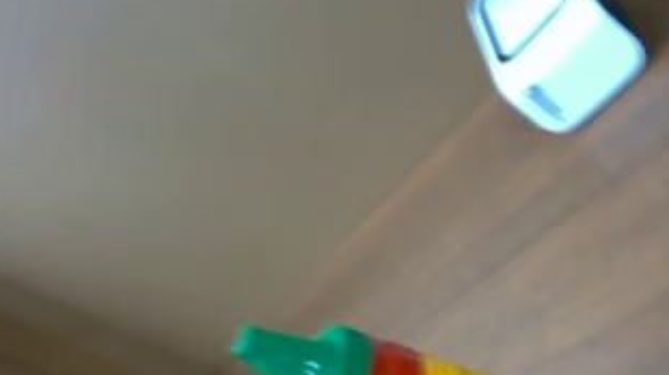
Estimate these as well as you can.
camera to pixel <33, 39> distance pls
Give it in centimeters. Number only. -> 74.1
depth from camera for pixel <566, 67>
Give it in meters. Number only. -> 0.452
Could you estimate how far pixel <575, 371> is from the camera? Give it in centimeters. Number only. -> 35.9
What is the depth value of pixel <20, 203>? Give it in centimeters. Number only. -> 94.0
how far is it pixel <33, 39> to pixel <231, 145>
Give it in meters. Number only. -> 0.224
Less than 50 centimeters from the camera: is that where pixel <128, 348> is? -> No.
